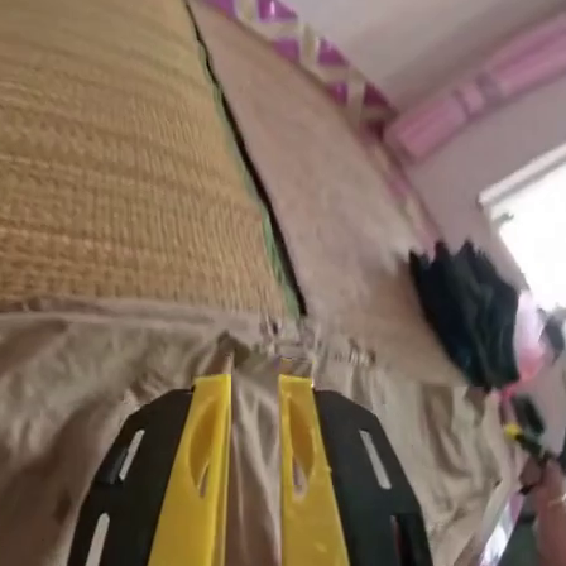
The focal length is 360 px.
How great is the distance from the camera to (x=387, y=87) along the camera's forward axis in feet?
9.133

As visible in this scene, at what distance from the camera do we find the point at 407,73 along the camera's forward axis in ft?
8.800

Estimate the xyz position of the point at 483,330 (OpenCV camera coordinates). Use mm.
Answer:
(710, 133, 1156)

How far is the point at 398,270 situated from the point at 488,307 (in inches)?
13.24

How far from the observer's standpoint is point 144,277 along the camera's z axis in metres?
0.393

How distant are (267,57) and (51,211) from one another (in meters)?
1.796

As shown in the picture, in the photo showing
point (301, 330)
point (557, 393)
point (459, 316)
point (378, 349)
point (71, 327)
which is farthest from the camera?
point (557, 393)

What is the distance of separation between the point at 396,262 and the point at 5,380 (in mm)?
1214

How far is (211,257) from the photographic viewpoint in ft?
1.648

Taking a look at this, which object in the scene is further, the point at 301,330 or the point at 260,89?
the point at 260,89

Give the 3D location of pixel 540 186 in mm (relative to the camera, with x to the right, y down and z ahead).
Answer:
(1994, -869, 2415)

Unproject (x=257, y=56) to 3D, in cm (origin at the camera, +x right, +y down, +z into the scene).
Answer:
(-10.2, -110.8, 159.0)

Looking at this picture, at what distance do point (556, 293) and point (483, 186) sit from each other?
3.200 ft

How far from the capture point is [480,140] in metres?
2.594

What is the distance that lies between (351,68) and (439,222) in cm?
137.1

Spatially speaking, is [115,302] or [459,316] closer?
[115,302]

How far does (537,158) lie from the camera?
7.560ft

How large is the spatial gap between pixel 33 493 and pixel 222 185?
561mm

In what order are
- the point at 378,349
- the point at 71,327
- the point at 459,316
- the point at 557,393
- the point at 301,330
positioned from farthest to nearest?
the point at 557,393, the point at 459,316, the point at 378,349, the point at 301,330, the point at 71,327

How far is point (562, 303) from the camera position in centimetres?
224.1

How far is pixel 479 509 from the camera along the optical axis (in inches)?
30.76

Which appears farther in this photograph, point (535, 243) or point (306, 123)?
point (535, 243)

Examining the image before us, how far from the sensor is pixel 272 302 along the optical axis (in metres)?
0.548
